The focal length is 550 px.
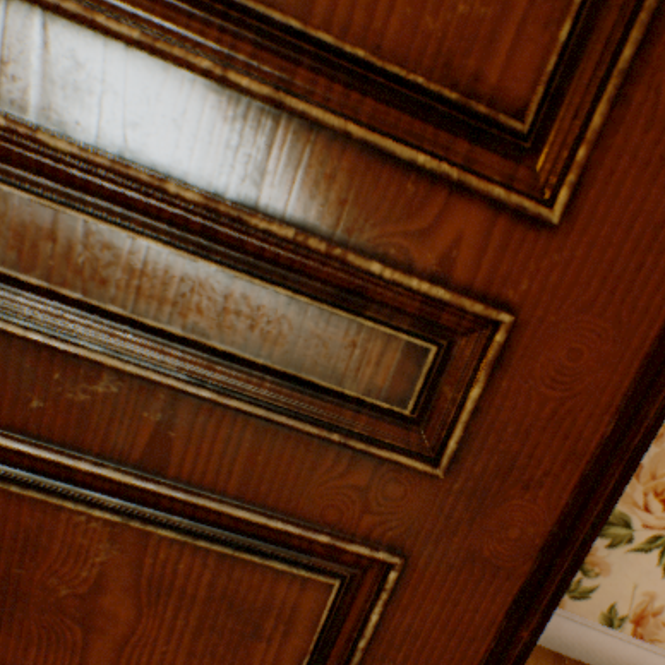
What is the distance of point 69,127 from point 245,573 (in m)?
0.61

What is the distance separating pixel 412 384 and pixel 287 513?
26 cm

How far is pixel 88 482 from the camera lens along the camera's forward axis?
0.80 metres

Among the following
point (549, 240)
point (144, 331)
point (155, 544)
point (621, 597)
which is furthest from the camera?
point (621, 597)

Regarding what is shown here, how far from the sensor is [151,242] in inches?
27.8

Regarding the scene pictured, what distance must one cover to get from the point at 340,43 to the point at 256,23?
9cm

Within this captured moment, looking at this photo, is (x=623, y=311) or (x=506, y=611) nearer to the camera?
(x=623, y=311)

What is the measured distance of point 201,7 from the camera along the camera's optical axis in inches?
26.1

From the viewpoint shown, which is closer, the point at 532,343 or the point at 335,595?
the point at 532,343

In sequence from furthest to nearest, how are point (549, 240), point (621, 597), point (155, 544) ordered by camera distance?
point (621, 597) → point (155, 544) → point (549, 240)

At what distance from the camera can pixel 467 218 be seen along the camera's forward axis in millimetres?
671

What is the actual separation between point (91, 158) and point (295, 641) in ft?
2.33

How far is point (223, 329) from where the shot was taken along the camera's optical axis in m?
0.72

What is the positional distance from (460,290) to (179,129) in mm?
370

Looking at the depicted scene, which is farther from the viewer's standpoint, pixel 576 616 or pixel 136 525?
pixel 576 616

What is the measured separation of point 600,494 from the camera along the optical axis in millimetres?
808

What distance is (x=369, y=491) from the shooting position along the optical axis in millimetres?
756

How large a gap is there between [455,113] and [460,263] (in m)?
0.17

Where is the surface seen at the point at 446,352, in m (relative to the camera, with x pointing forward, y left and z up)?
(0.71, -0.15, -0.03)

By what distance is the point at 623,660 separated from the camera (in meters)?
1.67

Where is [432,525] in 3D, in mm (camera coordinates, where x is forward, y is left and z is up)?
(759, -148, -284)

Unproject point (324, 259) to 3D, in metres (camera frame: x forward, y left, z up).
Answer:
(0.70, 0.00, 0.08)

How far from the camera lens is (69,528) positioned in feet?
2.63
